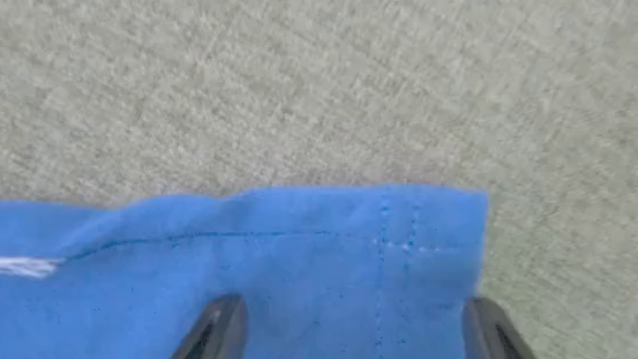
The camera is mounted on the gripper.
> Where along the depth axis is the hem at x=309, y=218, counting from the camera, in cm? A rough figure will do.
11
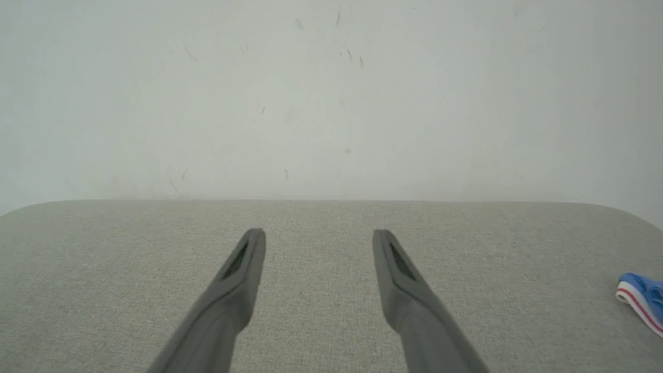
> Where along the depth axis is the spot at pixel x=122, y=109, counting from the camera, in cm? A rough figure will do.
61
